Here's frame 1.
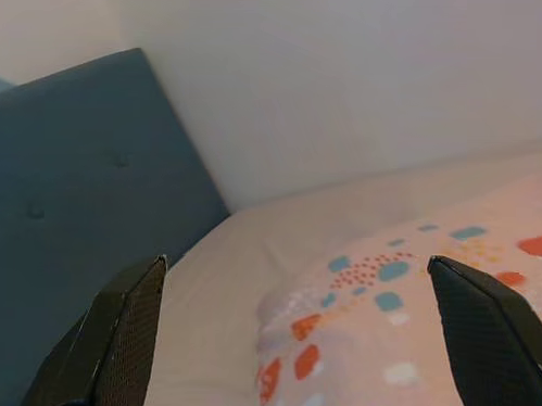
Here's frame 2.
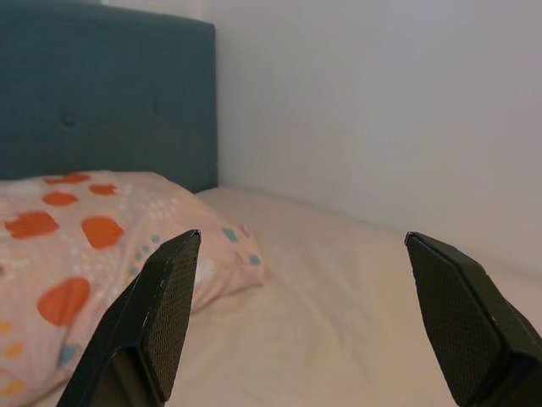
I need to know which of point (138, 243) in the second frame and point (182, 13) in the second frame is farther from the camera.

It's point (182, 13) in the second frame.

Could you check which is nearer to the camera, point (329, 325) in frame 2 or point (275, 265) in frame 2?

Point (329, 325) in frame 2 is the nearer one.

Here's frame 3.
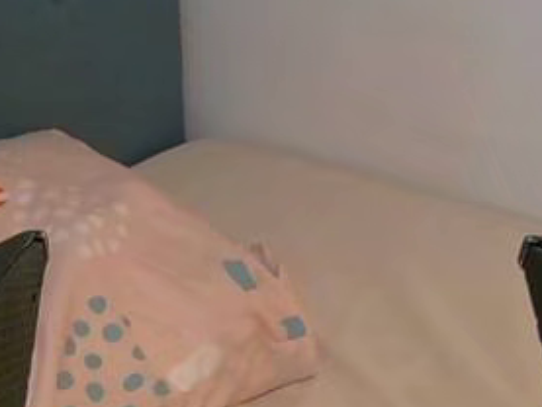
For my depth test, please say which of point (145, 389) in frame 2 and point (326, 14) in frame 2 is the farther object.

I think point (326, 14) in frame 2.

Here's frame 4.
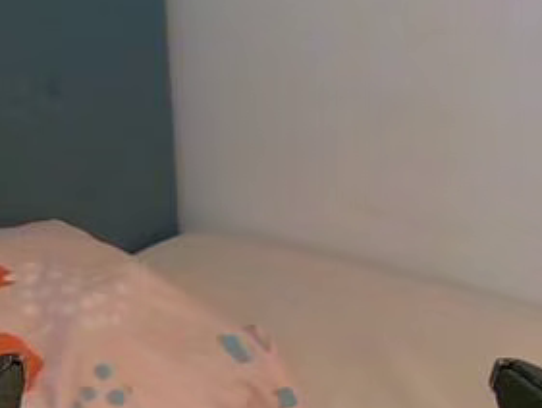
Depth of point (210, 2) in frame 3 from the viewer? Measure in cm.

Close to 103.6 centimeters.

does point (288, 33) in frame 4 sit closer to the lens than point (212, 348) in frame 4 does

No

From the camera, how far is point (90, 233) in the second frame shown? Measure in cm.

That's 47.7 centimeters.

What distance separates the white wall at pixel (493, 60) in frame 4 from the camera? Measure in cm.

It's about 89.7 centimeters away.

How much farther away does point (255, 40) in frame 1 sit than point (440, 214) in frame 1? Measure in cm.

Depth difference is 46.7 centimeters.

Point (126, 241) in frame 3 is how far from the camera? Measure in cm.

64.7 centimeters from the camera.

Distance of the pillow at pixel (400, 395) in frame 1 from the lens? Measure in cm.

That's 22.3 centimeters.

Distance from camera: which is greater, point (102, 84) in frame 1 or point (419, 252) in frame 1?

Point (102, 84) in frame 1, I'd say.

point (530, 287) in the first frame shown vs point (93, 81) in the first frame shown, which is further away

Point (93, 81) in the first frame shown is deeper.

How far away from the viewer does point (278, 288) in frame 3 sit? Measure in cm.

I'd say 71.9 centimeters.

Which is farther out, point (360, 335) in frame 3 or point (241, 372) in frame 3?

Point (360, 335) in frame 3.

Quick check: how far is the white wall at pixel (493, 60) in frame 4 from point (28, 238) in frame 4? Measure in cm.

Just about 53.4 centimeters.

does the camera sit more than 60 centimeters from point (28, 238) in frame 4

Yes

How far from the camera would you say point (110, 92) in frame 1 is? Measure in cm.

Close to 92.7 centimeters.

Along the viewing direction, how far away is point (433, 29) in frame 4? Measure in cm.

Depth: 91.9 centimeters.

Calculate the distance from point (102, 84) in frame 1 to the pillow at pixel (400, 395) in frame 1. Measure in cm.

Approximately 87.9 centimeters.

